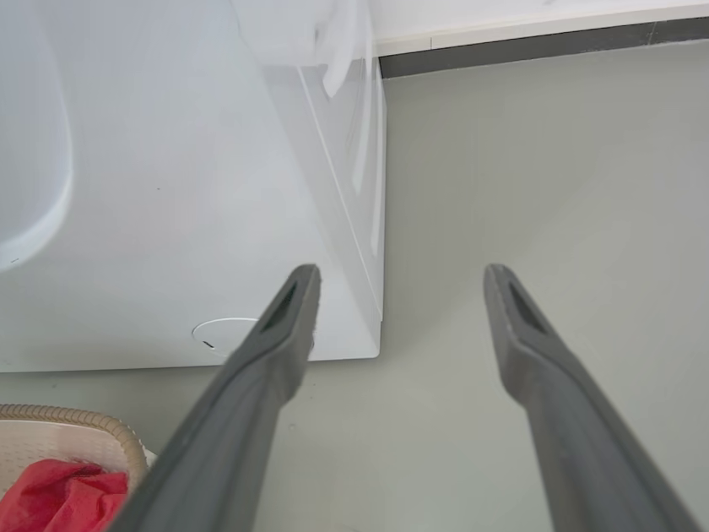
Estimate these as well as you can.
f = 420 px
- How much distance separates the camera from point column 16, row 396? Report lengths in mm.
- Close to 552 mm.
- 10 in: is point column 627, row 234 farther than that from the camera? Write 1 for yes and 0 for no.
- 1
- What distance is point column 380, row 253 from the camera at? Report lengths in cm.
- Maybe 52.4 cm.
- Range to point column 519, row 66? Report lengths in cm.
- The depth is 74.1 cm.
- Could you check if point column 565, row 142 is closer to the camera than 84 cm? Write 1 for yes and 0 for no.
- 1
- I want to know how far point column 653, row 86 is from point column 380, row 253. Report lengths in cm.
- Roughly 56.0 cm.
